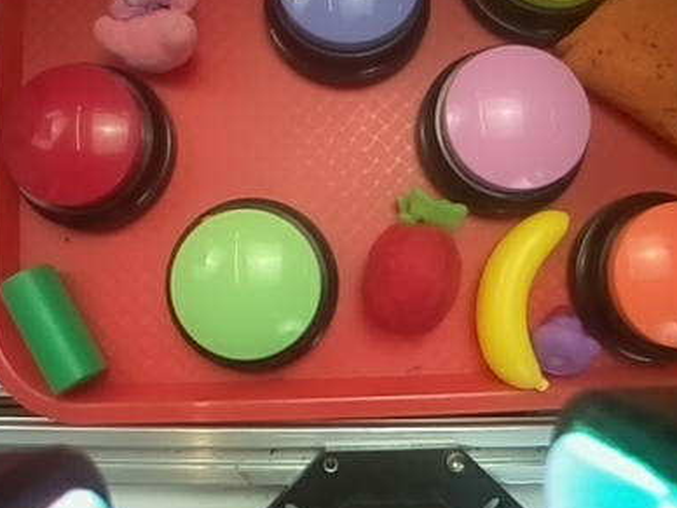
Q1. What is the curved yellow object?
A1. It is a toy banana.

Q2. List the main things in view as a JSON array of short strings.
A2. ["red tray", "red button", "blue button", "pink button", "light green button", "yellow-green button", "orange button", "toy banana", "red soft fruit with green leaves", "green cylinder", "pink soft toy", "small purple object", "orange-brown ribbed fabric"]

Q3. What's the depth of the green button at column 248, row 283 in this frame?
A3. About 272 millimetres

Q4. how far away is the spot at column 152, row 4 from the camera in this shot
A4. About 291 millimetres

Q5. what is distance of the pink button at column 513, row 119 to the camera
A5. About 284 millimetres

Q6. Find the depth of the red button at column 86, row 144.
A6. About 278 millimetres

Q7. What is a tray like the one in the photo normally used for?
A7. It is normally used for holding or carrying several items together.

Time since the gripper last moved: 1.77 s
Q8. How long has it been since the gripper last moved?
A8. 1.77 s

